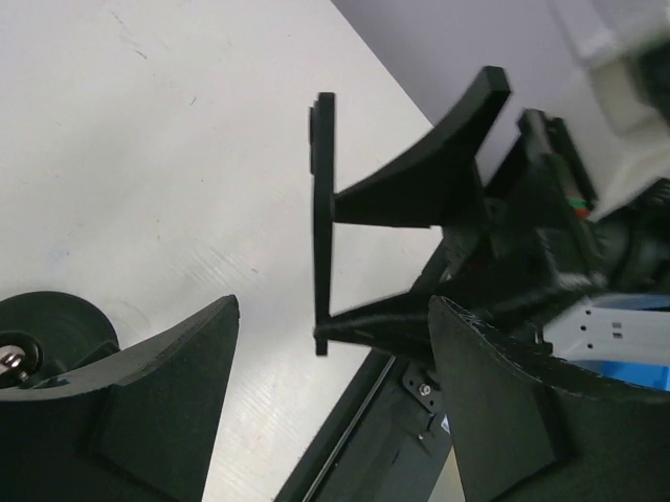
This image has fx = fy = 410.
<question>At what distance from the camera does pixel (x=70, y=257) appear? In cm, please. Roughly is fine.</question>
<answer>About 36 centimetres</answer>
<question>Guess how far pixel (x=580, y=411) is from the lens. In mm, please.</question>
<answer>About 57 millimetres</answer>
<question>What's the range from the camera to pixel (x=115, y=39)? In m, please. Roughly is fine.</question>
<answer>About 0.42 metres</answer>
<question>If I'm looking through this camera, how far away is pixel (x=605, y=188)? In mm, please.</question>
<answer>About 153 millimetres</answer>
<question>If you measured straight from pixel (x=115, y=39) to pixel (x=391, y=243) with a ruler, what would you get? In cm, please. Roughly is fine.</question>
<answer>About 39 centimetres</answer>
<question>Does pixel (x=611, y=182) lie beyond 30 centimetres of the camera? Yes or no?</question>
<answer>No</answer>
